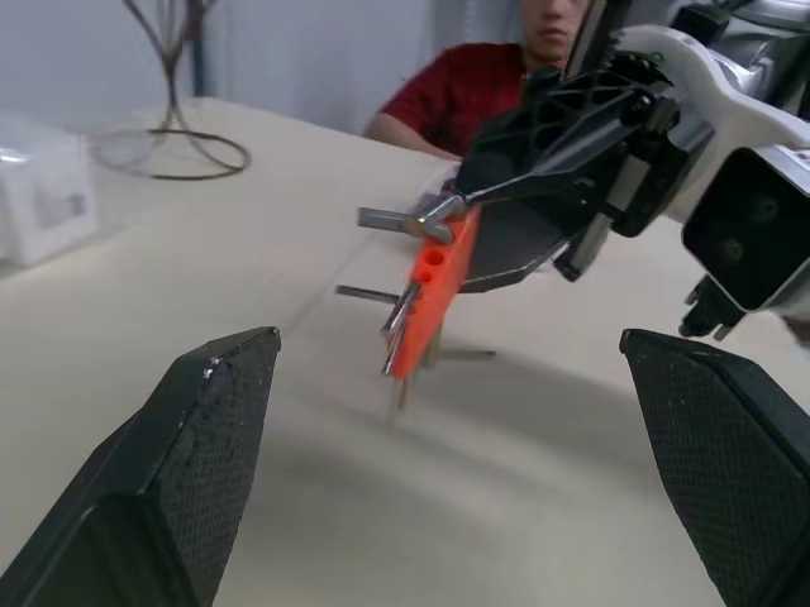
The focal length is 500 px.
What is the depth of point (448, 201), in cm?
10.9
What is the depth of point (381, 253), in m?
0.428
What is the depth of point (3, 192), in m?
0.296
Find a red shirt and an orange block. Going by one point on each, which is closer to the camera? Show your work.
Red shirt: pixel (471, 85), depth ≈ 99.2 cm
Orange block: pixel (443, 264), depth ≈ 10.8 cm
Compare the depths: 10.8 < 99.2
Closer: orange block
